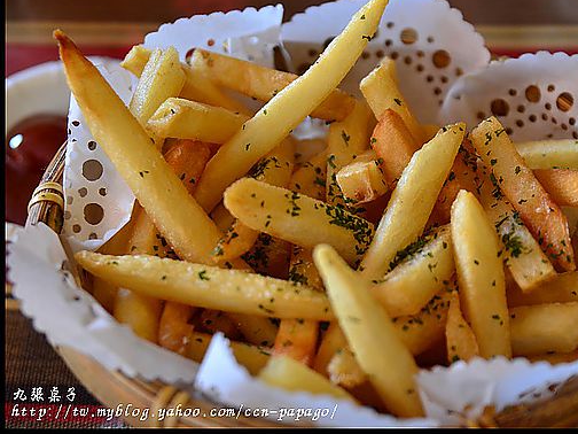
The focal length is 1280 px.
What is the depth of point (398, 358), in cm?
32.4
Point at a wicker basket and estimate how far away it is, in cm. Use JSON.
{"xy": [555, 410], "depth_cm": 32.7}
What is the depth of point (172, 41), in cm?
44.1
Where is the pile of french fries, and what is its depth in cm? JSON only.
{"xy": [335, 224], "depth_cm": 36.3}
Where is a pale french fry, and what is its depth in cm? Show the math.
Position in the image: (208, 287)
Edges: (77, 260), (332, 312)
Span in the image = √((332 - 77)² + (312 - 260)²) = 260 px
Physical span ≈ 7.0 cm
Depth = focal length × physical span / span in the image = 1280 × 7.0 / 260 = 34.5 cm
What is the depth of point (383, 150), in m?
0.38
